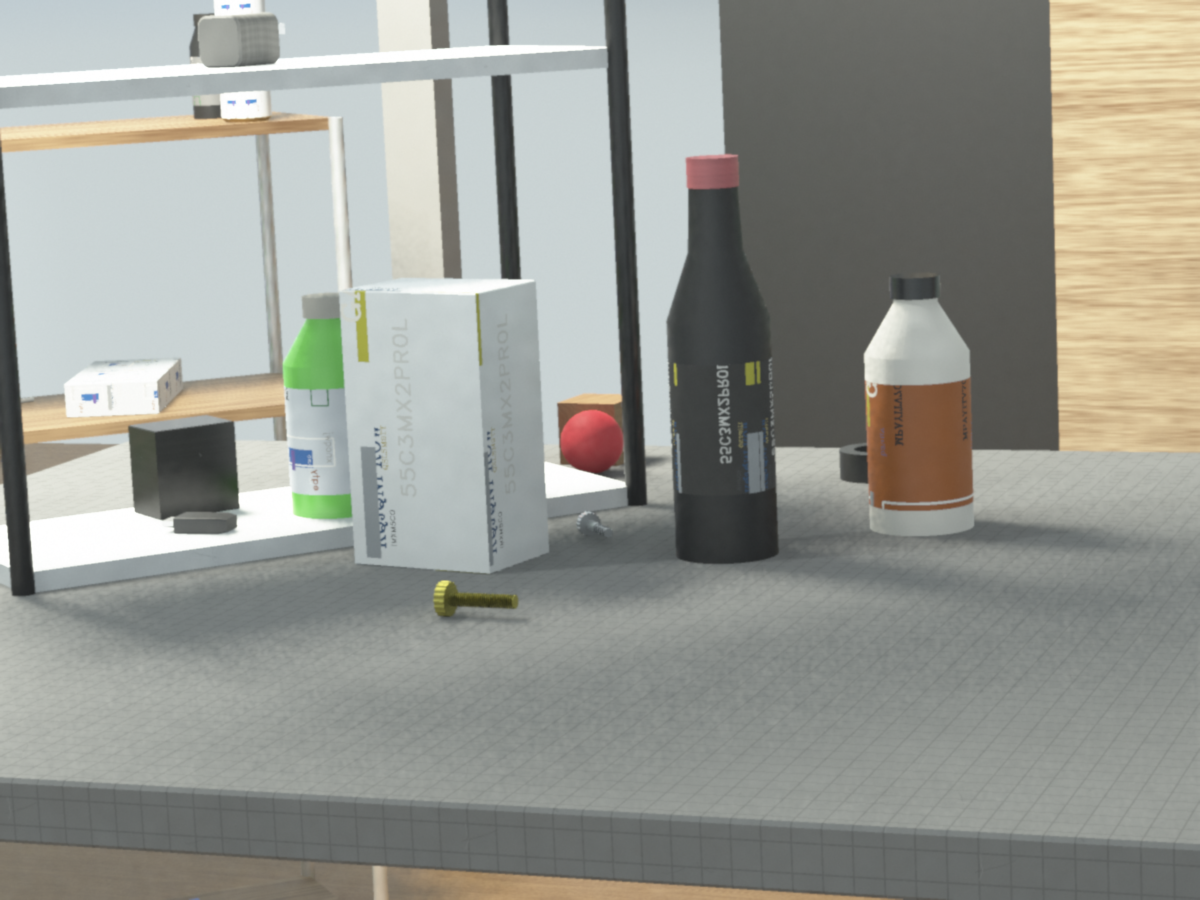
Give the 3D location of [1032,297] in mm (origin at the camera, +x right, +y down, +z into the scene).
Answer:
(563, -199, 4038)

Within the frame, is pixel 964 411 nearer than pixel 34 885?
Yes

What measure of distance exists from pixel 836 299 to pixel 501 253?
2.08 metres

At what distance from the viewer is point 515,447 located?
1795 millimetres

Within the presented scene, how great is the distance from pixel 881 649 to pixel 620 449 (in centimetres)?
56.9

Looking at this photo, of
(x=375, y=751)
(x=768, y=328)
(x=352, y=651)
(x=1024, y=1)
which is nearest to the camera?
(x=375, y=751)

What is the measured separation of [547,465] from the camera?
206.9 cm

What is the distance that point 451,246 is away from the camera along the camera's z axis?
3678mm

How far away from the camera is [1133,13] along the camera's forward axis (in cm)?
377.4

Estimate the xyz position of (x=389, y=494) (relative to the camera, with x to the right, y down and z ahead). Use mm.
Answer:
(-122, 26, 1805)

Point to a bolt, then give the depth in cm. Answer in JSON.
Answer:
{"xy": [592, 525], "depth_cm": 186.7}

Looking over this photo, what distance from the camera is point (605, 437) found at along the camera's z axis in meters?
2.08

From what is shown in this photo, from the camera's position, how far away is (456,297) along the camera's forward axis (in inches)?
69.22

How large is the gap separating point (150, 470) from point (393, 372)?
0.22 meters

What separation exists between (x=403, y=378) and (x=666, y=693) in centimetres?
37.6

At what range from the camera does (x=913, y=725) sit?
1396 mm

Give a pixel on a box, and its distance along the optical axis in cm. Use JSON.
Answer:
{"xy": [445, 423], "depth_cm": 177.6}

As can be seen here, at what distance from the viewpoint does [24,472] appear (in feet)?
5.81

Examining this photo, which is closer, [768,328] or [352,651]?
[352,651]
